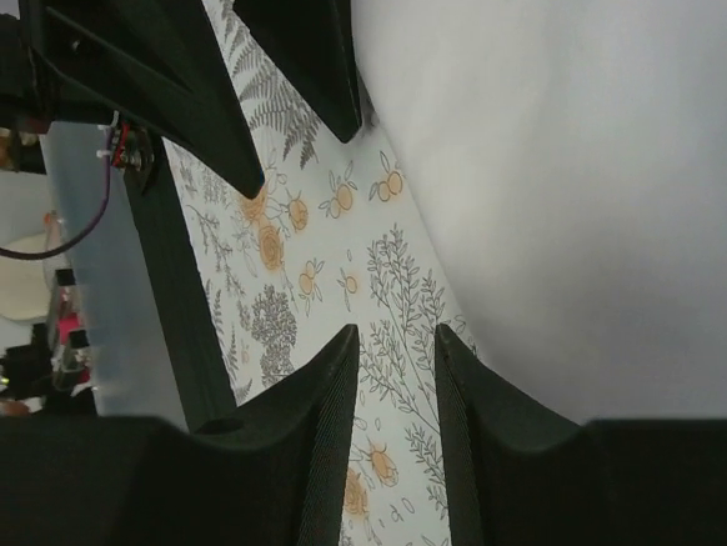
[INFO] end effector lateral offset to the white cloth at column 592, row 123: right: 0.054 m
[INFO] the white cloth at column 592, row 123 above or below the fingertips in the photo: above
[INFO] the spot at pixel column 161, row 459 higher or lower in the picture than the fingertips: lower
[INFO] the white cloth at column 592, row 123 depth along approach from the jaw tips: 0.035 m
